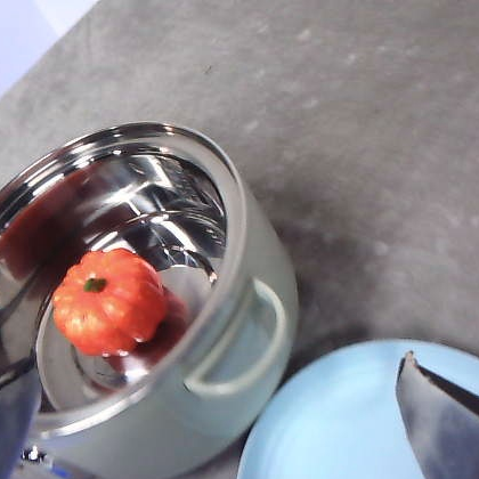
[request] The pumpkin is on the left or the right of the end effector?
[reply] left
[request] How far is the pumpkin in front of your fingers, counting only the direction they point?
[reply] approx. 20.4 cm
